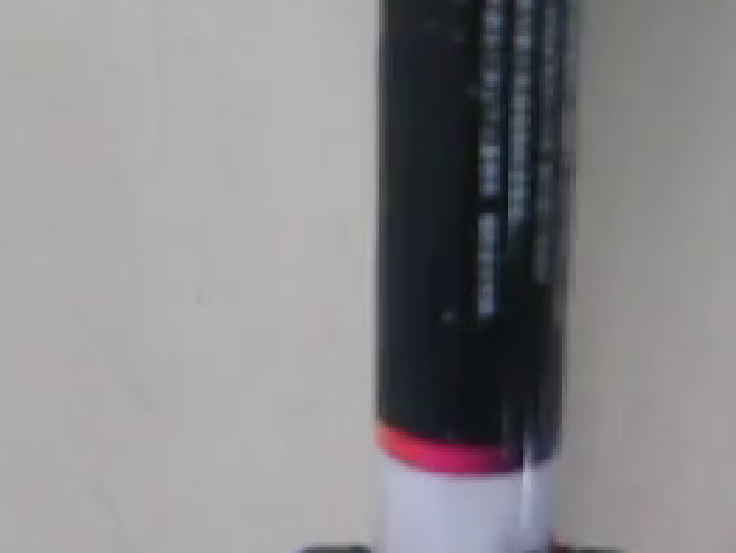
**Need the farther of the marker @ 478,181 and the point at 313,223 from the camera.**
The point at 313,223

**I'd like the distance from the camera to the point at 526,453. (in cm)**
Roughly 9.3 cm

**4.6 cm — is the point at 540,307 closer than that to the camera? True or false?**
False

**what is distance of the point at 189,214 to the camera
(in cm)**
Roughly 14.0 cm

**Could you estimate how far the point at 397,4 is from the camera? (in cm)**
Roughly 8.7 cm

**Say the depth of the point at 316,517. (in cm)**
Roughly 15.2 cm

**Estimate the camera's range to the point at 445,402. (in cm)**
Roughly 9.1 cm

